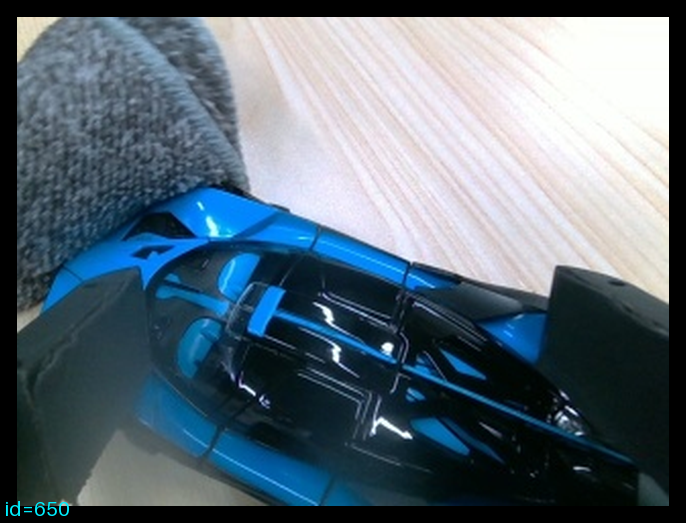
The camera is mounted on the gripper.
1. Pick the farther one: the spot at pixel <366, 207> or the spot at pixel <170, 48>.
The spot at pixel <366, 207>
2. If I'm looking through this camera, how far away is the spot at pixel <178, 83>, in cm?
10.7 centimetres
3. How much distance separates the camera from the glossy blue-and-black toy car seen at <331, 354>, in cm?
8.1 centimetres
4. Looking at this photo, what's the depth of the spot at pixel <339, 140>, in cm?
16.1 centimetres
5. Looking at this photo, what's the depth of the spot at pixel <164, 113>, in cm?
10.6 centimetres
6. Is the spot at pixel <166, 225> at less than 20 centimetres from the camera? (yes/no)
Yes
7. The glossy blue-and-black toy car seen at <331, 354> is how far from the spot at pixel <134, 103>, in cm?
7.6 centimetres
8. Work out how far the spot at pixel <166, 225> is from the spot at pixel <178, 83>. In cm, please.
3.6 centimetres
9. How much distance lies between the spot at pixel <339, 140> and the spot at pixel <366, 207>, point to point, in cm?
3.1 centimetres
